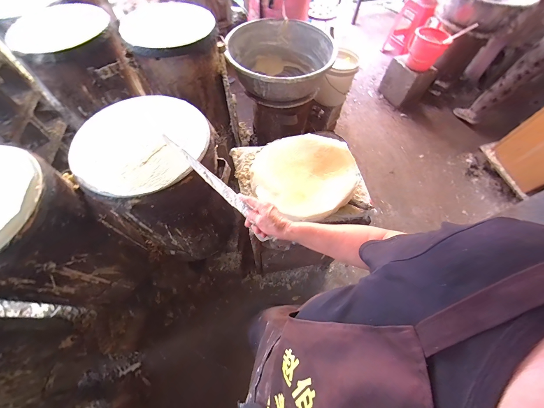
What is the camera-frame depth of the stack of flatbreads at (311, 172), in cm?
86.6
